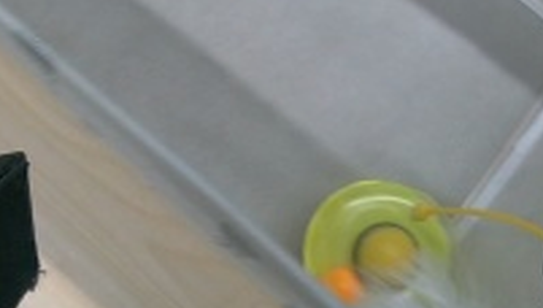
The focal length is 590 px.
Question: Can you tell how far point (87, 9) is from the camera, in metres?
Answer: 0.393 metres

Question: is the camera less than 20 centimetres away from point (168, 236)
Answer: No

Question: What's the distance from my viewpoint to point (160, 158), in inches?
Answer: 7.5 inches

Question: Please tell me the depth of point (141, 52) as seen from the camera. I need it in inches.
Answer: 15.4 inches

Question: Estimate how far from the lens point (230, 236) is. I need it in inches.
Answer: 8.0 inches

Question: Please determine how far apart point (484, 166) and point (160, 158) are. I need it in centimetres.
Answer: 27.6 centimetres

